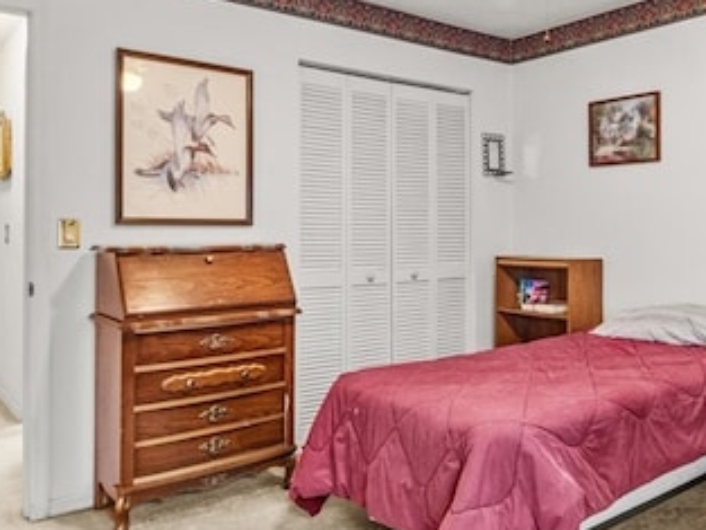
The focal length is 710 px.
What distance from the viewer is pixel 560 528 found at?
7.05ft

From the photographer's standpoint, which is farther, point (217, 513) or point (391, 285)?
point (391, 285)

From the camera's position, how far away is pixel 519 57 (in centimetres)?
475

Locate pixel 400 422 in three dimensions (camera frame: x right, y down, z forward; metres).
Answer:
(0.18, 0.55, 2.54)

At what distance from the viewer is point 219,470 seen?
10.6 ft

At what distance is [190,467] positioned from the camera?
3.20 meters

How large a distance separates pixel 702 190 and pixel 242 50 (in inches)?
100

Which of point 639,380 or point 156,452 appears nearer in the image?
point 639,380

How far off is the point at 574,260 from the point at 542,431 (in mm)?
2229

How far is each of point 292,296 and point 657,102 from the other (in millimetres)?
2287

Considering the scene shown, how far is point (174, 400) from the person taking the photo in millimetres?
3178

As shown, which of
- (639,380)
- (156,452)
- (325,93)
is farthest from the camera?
(325,93)

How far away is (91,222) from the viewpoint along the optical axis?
11.4 feet

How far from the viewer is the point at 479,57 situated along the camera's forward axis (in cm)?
469

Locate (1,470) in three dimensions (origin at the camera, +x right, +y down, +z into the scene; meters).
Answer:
(-1.77, 1.06, 4.17)

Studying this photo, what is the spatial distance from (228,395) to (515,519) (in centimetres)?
154

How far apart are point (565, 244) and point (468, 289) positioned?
28.4 inches

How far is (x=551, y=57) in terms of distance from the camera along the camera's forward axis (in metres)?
4.51

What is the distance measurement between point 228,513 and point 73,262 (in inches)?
51.1

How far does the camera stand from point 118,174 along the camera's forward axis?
3501 mm

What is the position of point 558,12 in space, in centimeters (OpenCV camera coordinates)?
(125, -155, 414)

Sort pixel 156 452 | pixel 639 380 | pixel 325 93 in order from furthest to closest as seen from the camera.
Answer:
pixel 325 93 → pixel 156 452 → pixel 639 380
